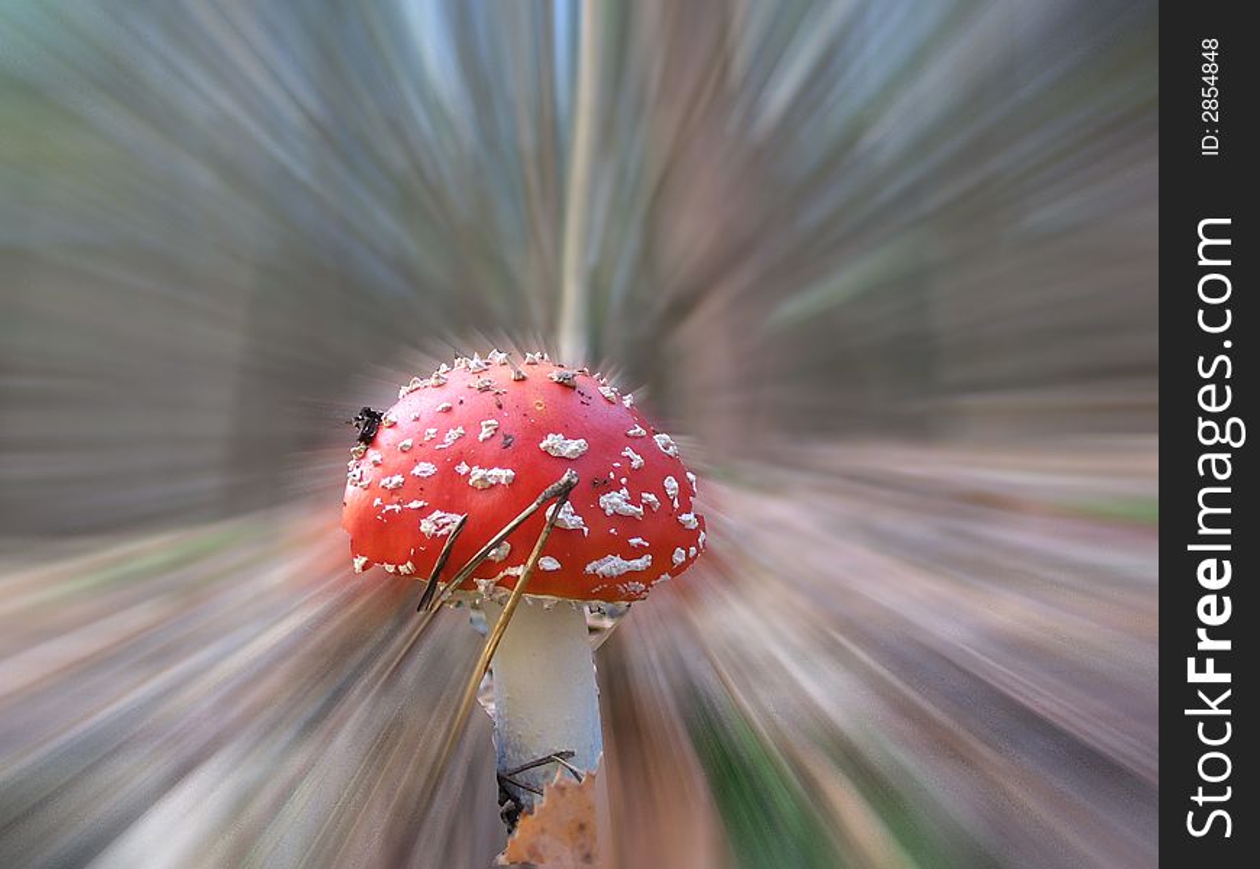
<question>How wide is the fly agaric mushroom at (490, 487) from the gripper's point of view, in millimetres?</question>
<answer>72</answer>
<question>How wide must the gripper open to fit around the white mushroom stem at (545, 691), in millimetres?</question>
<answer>25</answer>
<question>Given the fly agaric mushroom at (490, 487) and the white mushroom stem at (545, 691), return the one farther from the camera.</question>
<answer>white mushroom stem</answer>
